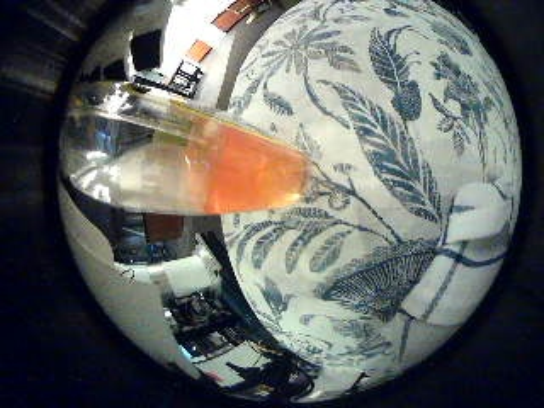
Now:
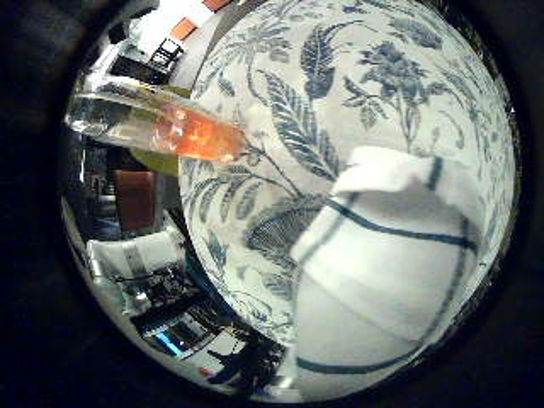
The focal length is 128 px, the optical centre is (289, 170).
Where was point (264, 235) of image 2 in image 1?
[348, 287]
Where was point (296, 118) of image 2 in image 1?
[393, 145]
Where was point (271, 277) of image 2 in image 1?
[344, 322]
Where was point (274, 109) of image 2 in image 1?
[360, 133]
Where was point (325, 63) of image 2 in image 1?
[404, 75]
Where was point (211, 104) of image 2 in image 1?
[260, 125]
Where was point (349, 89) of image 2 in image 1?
[438, 109]
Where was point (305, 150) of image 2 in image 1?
[410, 188]
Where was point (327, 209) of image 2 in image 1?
[443, 260]
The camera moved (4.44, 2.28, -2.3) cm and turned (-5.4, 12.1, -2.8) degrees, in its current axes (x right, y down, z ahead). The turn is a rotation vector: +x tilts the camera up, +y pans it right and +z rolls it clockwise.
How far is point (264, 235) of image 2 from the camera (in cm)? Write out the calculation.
In image 1: (348, 287)
Lens distortion: too large to triangulate
Estimated depth: about 10.3 cm
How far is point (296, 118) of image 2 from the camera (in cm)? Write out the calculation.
In image 1: (393, 145)
Lens distortion: too large to triangulate
Estimated depth: about 9.8 cm
